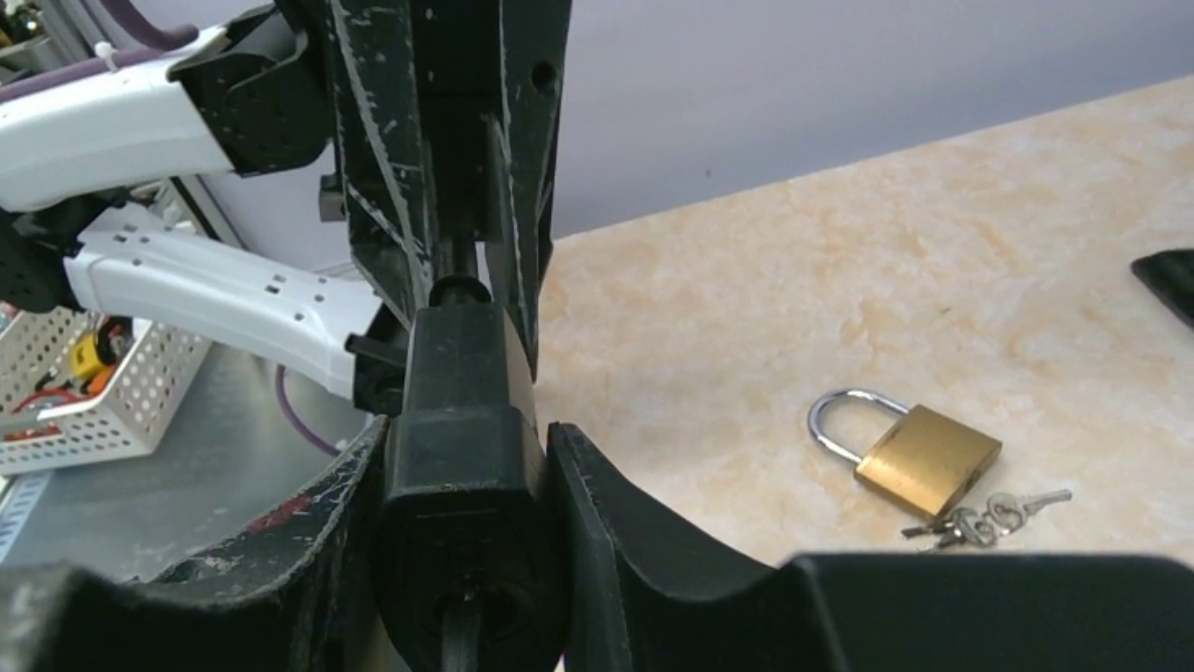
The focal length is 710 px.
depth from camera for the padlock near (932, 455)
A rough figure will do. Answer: Approx. 16 in.
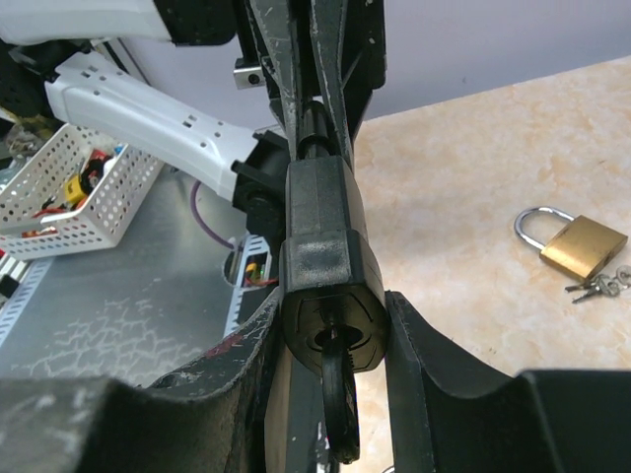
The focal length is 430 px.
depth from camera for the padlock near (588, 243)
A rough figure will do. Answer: Approx. 16 in.
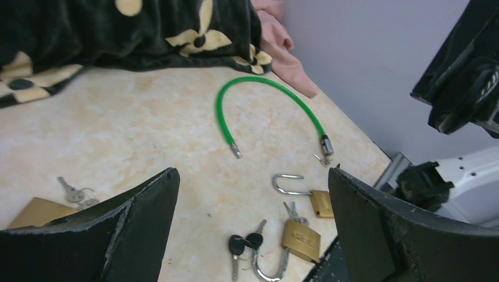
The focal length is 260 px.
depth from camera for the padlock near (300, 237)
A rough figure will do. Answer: Approx. 17 in.
